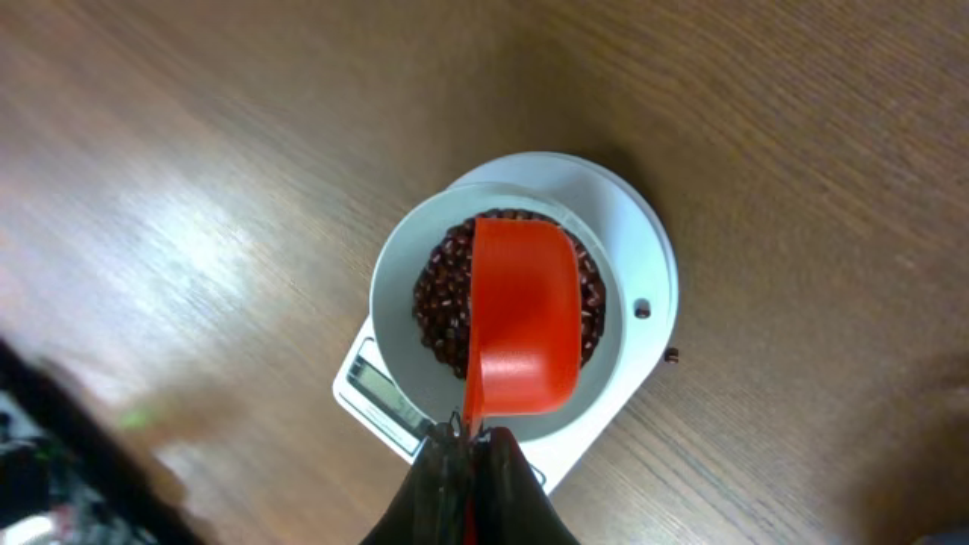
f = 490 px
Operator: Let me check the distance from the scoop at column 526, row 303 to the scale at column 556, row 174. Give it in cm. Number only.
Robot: 14.4
